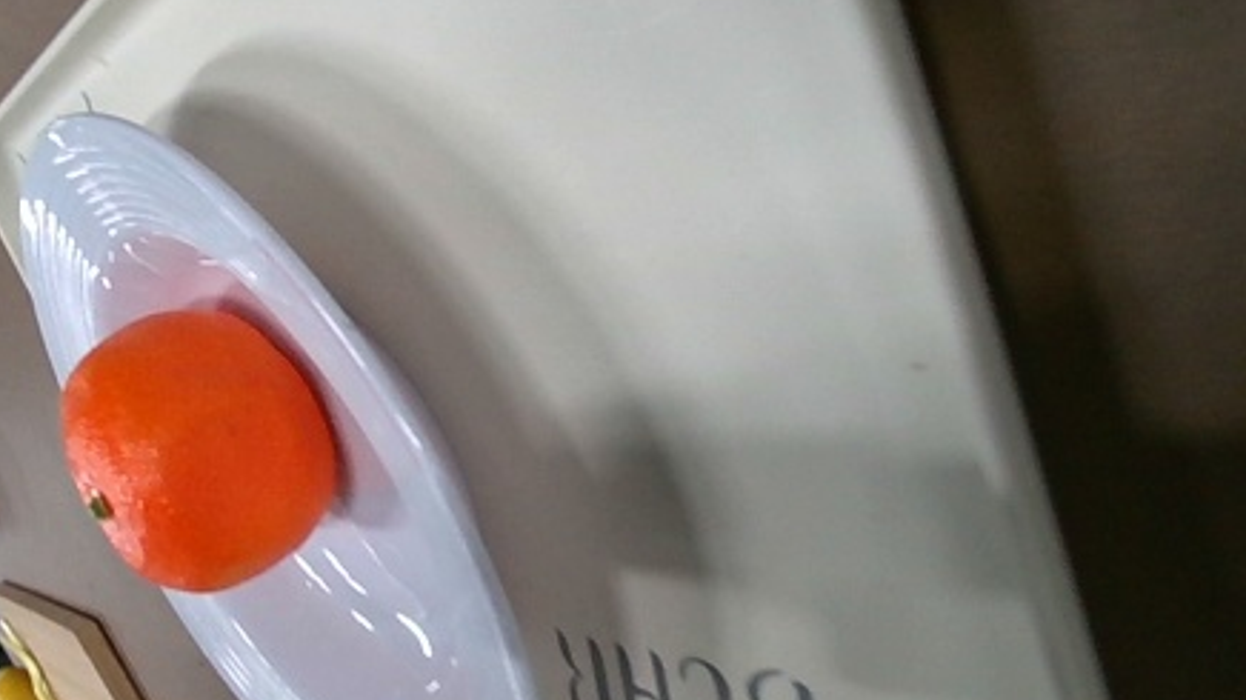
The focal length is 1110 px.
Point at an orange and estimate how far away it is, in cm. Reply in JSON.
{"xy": [201, 450], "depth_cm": 27.0}
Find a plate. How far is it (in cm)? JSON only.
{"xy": [372, 650], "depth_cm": 33.9}
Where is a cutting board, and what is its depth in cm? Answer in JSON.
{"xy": [87, 672], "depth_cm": 76.8}
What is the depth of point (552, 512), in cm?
24.6
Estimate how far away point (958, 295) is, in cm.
14.3
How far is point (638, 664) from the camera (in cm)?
24.8
